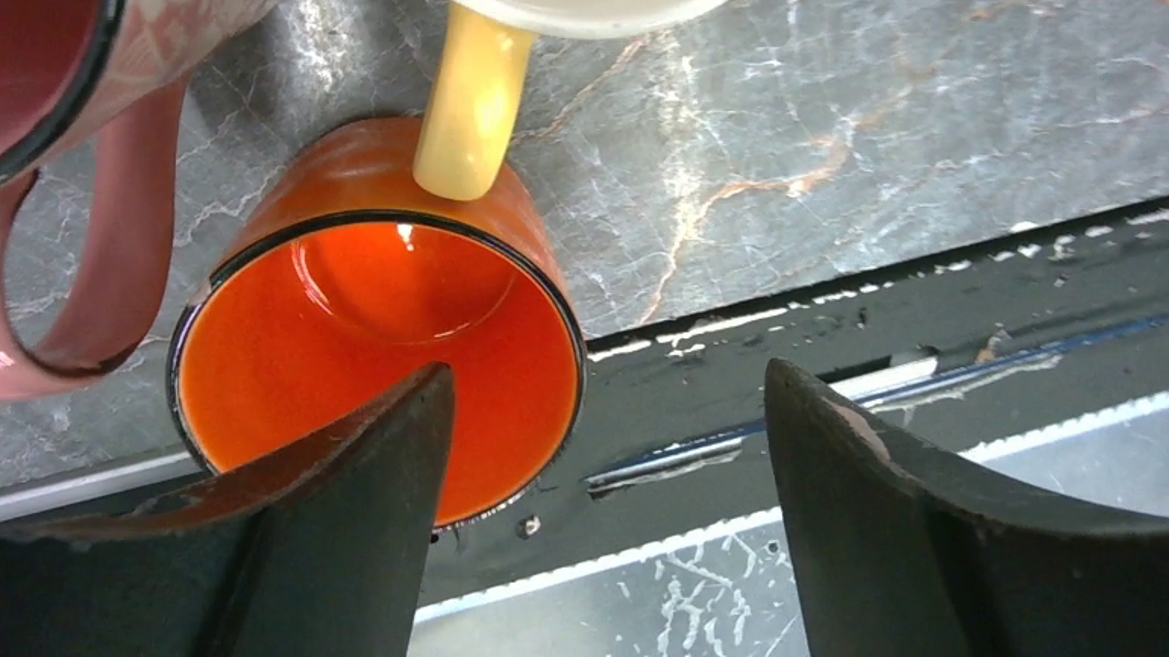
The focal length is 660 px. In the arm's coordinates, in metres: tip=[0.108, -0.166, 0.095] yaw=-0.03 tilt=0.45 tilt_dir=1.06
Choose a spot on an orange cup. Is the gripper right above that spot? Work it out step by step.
Orange cup: at (379, 278)
Going straight down, the gripper lands at: (552, 231)
Offset right in the picture ≈ -0.059 m
Offset up in the picture ≈ -0.010 m
Picture right, in the arm's axes = (cos(yaw), sin(yaw)) = (cos(-0.03), sin(-0.03)) = (1.000, -0.030)
Picture up, in the arm's axes = (-sin(yaw), cos(yaw)) = (0.030, 1.000)
Move = offset right * picture right + offset up * picture up = -0.059 * (1.000, -0.030) + (-0.010) * (0.030, 1.000) = (-0.059, -0.008) m
Target = tip + move = (0.108, -0.166) + (-0.059, -0.008) = (0.049, -0.174) m
Length of the move = sqrt((-0.059)^2 + (-0.008)^2) = 0.060 m
Lined up (within 0.02 m)? 0.060 >= 0.02, so no
